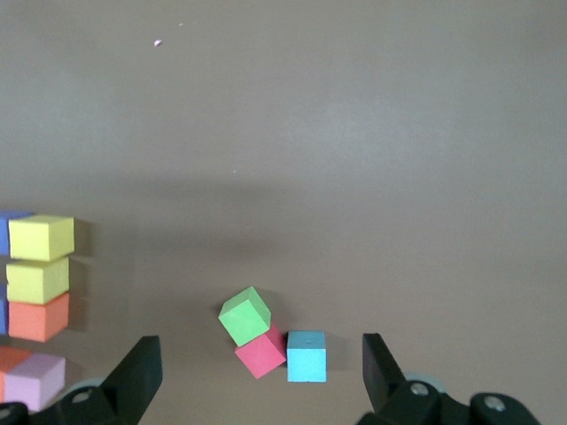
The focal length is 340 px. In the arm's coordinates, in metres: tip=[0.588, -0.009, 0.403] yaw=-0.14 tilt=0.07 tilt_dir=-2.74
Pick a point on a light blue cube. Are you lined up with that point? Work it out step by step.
Light blue cube: pixel (306, 344)
Going straight down, the gripper lands at: (291, 212)
Offset right in the image ~ 0.023 m
Offset up in the image ~ -0.214 m
Image right, in the arm's axes = (cos(yaw), sin(yaw)) = (cos(-0.14), sin(-0.14)) = (0.990, -0.140)
Image up, in the arm's axes = (-sin(yaw), cos(yaw)) = (0.140, 0.990)
Move = offset right * image right + offset up * image up = 0.023 * (0.990, -0.140) + (-0.214) * (0.140, 0.990) = (-0.007, -0.215) m
Target = tip + move = (0.588, -0.009) + (-0.007, -0.215) = (0.581, -0.224) m
Length of the move = sqrt((-0.007)**2 + (-0.215)**2) = 0.215 m
Lined up (within 0.02 m)? 0.215 >= 0.02, so no
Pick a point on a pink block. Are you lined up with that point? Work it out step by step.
Pink block: pixel (262, 354)
Going straight down, the gripper lands at: (291, 212)
Offset right in the image ~ -0.047 m
Offset up in the image ~ -0.222 m
Image right, in the arm's axes = (cos(yaw), sin(yaw)) = (cos(-0.14), sin(-0.14)) = (0.990, -0.140)
Image up, in the arm's axes = (-sin(yaw), cos(yaw)) = (0.140, 0.990)
Move = offset right * image right + offset up * image up = -0.047 * (0.990, -0.140) + (-0.222) * (0.140, 0.990) = (-0.078, -0.213) m
Target = tip + move = (0.588, -0.009) + (-0.078, -0.213) = (0.510, -0.222) m
Length of the move = sqrt((-0.078)**2 + (-0.213)**2) = 0.227 m
Lined up (within 0.02 m)? 0.227 >= 0.02, so no
